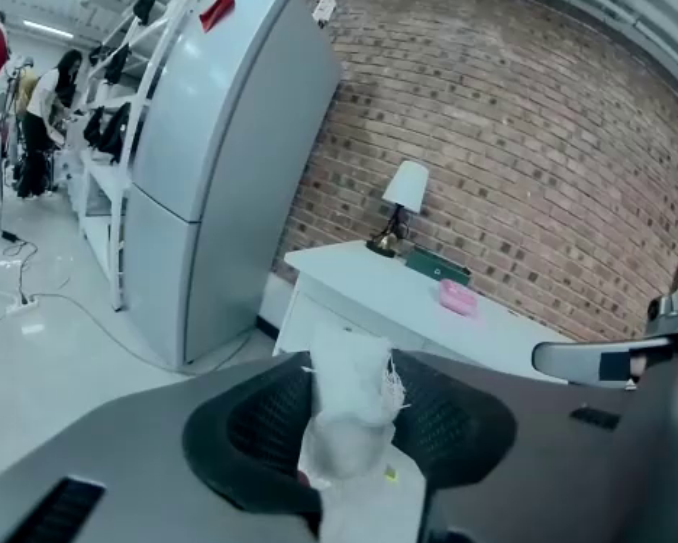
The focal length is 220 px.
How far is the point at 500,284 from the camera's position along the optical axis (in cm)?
86.8

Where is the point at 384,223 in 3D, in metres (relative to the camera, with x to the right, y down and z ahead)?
(0.216, -0.225, 1.003)

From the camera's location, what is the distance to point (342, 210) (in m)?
1.062

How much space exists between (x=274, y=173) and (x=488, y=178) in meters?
0.940

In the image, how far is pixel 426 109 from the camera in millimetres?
816

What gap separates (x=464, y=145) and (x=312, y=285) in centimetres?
90.5

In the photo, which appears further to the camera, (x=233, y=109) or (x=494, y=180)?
(x=494, y=180)

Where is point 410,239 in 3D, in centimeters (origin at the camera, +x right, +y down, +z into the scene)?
(33.3, -14.5, 97.5)

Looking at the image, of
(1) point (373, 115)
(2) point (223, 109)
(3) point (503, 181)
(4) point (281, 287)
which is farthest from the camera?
(4) point (281, 287)

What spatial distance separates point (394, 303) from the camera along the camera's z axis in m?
0.469

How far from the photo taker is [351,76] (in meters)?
0.893

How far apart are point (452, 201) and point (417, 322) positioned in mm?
704

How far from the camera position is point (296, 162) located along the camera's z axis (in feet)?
3.067

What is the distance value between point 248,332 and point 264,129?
111.0cm

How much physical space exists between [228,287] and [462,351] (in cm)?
92.8

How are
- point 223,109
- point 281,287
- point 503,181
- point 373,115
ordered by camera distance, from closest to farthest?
point 223,109
point 503,181
point 373,115
point 281,287

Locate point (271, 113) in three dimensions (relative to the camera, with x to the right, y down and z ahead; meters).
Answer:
(-0.246, -0.556, 0.645)

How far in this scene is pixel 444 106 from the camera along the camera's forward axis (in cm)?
78.6

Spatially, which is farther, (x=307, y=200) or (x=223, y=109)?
(x=307, y=200)

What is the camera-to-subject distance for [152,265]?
28.38 inches

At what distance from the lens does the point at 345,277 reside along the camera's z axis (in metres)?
0.510

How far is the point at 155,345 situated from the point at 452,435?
4.108 ft

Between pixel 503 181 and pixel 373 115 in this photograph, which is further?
pixel 373 115
